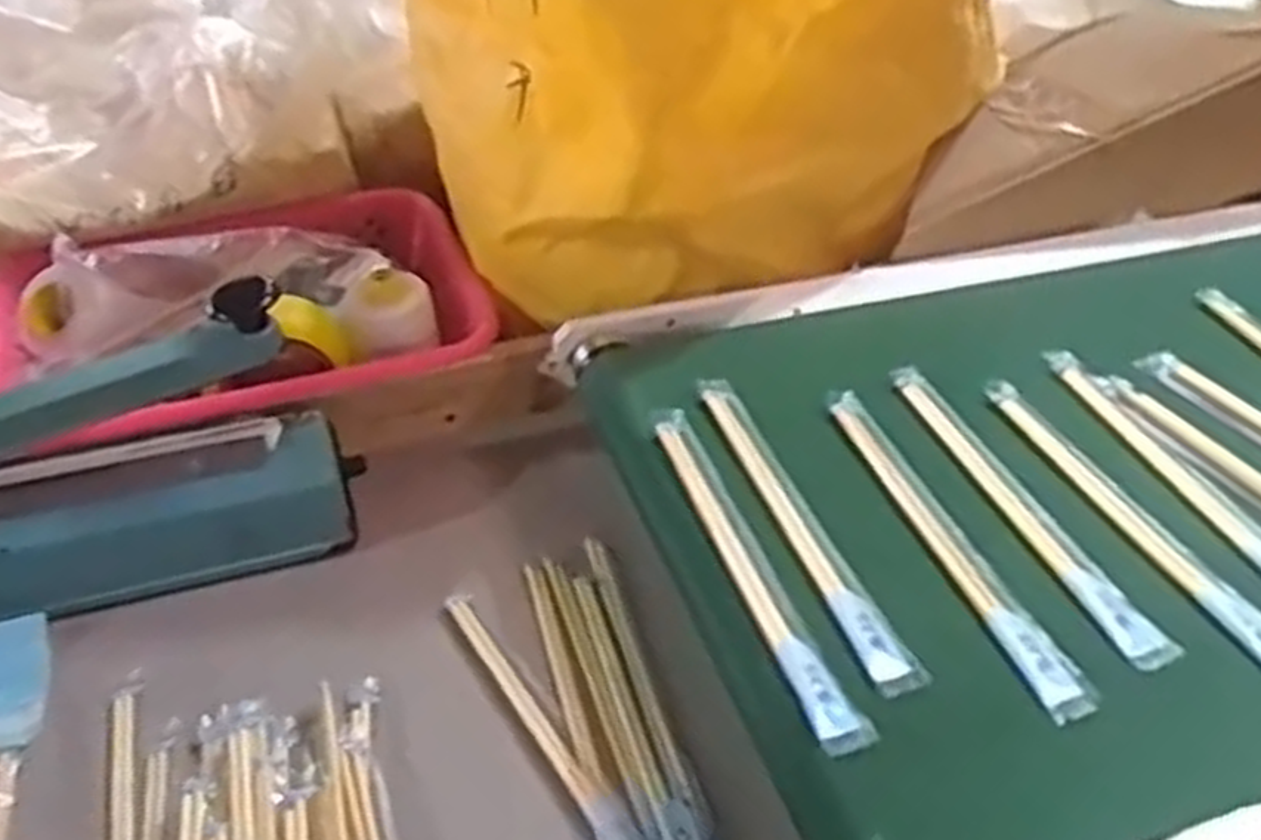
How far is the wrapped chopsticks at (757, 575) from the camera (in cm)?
57.0
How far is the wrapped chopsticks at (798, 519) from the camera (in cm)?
59.2
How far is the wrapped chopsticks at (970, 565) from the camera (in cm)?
58.0
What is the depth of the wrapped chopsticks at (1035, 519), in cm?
60.5
